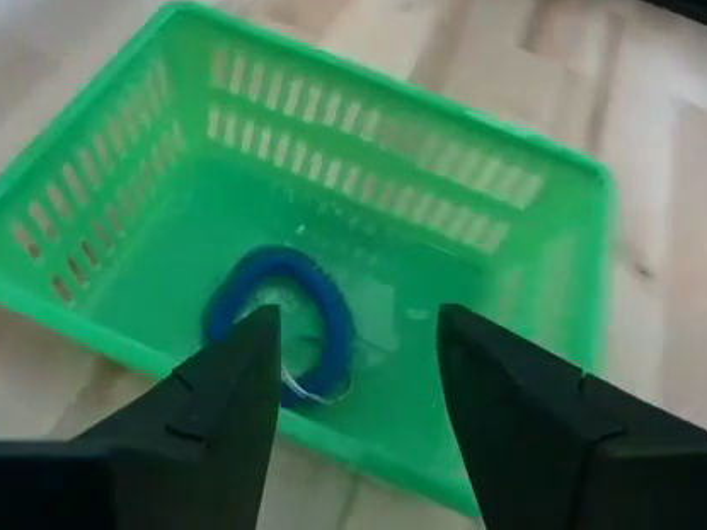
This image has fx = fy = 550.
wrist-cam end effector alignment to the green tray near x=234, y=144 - left 1.6 in, up 0.6 in
